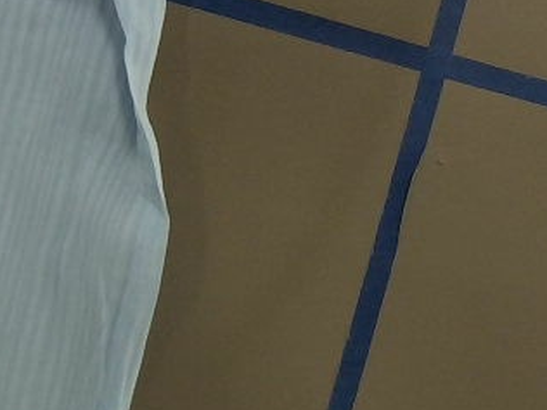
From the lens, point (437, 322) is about thirty-two centimetres away.
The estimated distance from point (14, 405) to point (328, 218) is fourteen centimetres.
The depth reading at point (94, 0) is thirty centimetres.
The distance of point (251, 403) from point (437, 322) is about eight centimetres.
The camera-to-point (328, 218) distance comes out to thirty-one centimetres.
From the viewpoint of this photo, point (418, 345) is thirty-two centimetres away.
